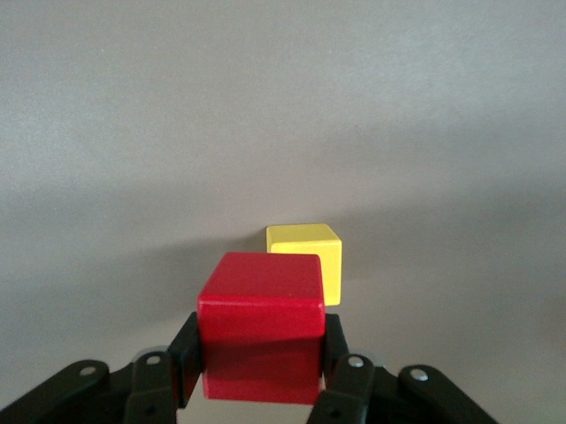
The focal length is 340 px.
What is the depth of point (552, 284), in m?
0.33
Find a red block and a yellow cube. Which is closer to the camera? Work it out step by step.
Red block: at (260, 313), depth ≈ 13.3 cm
Yellow cube: at (315, 238), depth ≈ 25.0 cm
Compare the depths: 13.3 < 25.0
Answer: red block
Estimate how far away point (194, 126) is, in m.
0.26
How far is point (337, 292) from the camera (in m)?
0.25
